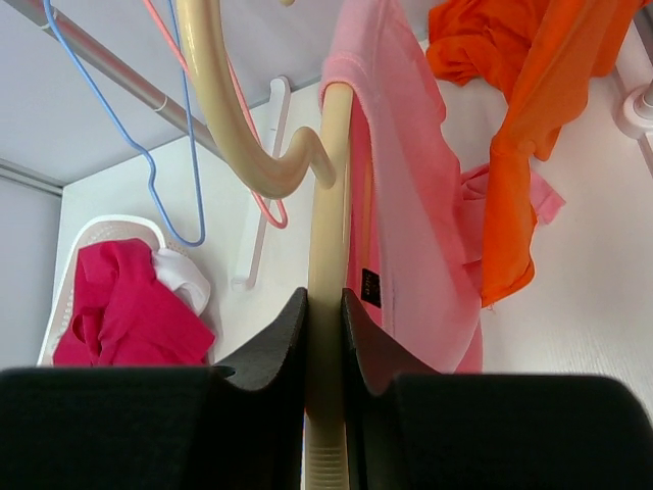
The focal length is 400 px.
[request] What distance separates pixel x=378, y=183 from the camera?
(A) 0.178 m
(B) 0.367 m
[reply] A
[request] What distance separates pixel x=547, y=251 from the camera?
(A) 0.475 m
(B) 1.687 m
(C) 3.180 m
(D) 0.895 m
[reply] A
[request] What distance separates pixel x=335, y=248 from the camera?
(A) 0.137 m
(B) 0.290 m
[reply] A
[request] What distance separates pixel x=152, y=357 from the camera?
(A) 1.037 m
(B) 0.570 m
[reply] B
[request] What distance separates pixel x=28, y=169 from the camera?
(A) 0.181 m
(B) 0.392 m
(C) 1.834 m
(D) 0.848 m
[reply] D
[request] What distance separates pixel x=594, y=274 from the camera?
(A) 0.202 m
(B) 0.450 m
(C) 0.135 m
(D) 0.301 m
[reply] B
